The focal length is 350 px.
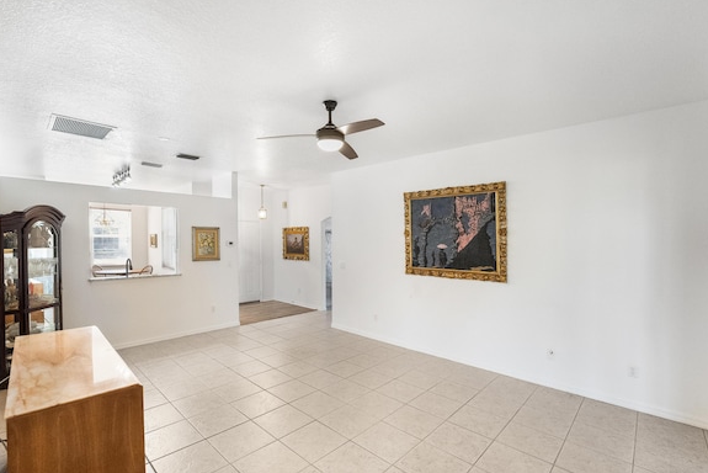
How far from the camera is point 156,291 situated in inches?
214

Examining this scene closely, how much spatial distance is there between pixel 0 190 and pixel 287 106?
12.6 feet

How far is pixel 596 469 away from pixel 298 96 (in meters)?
3.62

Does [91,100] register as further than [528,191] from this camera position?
No

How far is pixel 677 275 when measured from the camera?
130 inches

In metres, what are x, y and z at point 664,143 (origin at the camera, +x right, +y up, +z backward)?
(2.86, 0.86, -3.36)

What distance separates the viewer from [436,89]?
9.43 ft

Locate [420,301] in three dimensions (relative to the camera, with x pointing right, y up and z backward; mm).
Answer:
(955, -937, -5118)

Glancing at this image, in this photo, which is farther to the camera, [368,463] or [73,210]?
[73,210]

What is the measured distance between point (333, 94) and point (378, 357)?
11.5 ft

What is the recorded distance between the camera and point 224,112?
3.25 meters

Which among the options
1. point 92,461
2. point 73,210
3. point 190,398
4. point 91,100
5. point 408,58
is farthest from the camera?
point 73,210

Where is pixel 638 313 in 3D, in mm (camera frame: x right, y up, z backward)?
(2713, -735, -3469)

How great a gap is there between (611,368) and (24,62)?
5.57 metres

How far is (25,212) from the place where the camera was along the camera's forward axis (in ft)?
12.6

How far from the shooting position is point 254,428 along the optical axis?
3.02 metres

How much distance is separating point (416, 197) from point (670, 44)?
308cm

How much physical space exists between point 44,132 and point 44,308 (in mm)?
2108

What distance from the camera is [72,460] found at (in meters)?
1.52

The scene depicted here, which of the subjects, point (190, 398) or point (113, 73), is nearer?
point (113, 73)

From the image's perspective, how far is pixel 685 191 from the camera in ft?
10.7

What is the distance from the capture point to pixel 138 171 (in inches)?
234

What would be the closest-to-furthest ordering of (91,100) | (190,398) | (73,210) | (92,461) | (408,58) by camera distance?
(92,461)
(408,58)
(91,100)
(190,398)
(73,210)
